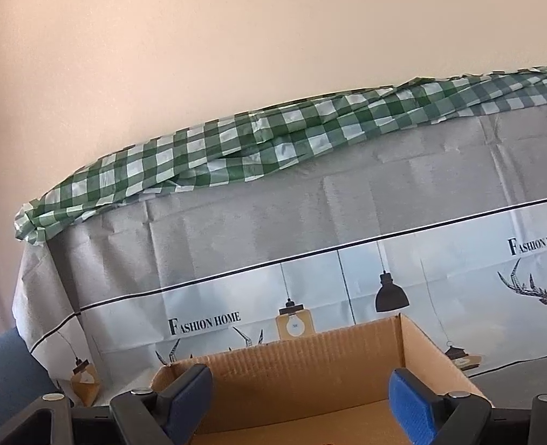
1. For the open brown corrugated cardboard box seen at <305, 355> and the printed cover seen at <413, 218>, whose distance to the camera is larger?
The printed cover lies farther out.
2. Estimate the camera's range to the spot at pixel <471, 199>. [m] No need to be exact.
Approximately 0.64m.
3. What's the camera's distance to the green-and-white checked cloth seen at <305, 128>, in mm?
Roughly 691mm from the viewpoint.
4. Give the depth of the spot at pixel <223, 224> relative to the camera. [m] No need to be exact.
About 0.69m from the camera.
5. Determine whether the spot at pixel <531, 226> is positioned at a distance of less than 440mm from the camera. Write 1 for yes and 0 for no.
0
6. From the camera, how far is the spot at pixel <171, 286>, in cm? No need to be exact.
I'd say 68cm.
